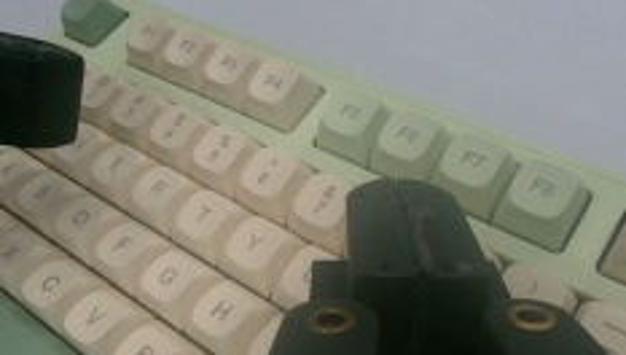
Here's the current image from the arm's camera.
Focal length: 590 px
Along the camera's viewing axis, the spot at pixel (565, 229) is 13.5 cm out.
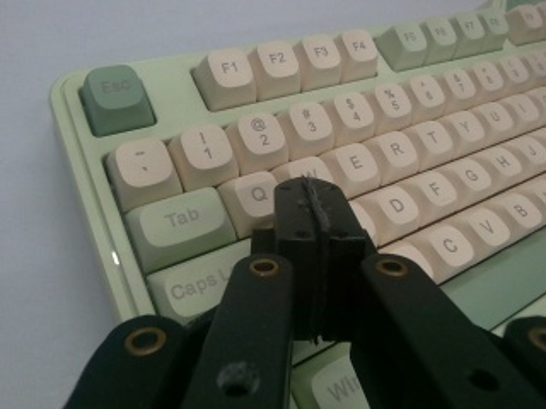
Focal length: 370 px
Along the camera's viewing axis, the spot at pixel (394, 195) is 12.4 cm out.
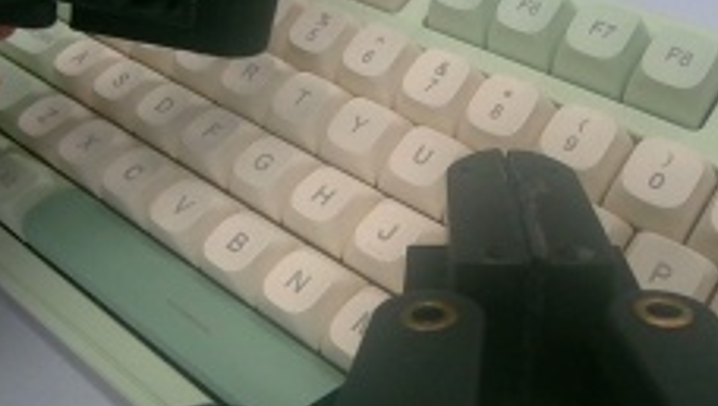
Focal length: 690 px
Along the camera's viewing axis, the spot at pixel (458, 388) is 6.0 cm out.
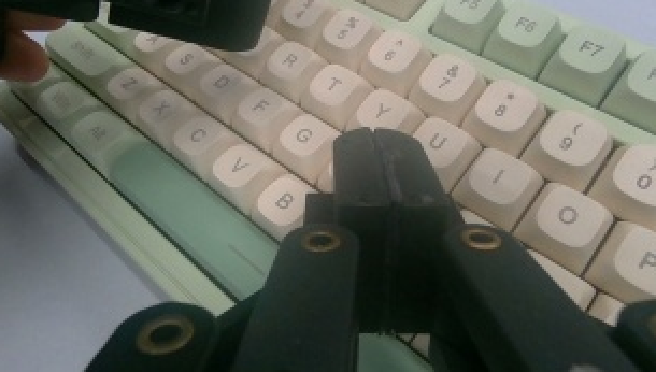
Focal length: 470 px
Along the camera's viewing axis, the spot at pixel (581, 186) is 11.7 cm out.
